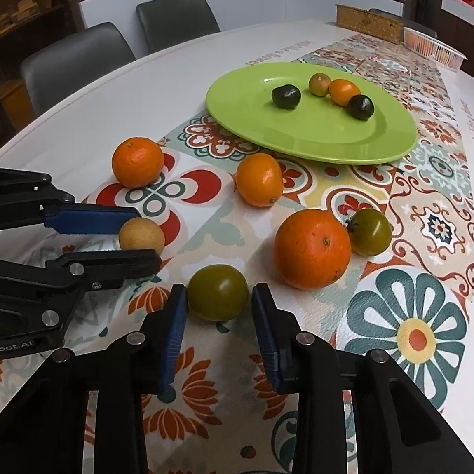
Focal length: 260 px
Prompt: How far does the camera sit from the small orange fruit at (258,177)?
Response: 0.146 m

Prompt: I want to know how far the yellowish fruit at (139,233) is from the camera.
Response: 0.132 m

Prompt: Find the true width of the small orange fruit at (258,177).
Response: 0.028 m

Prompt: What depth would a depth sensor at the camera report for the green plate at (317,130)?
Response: 0.202 m

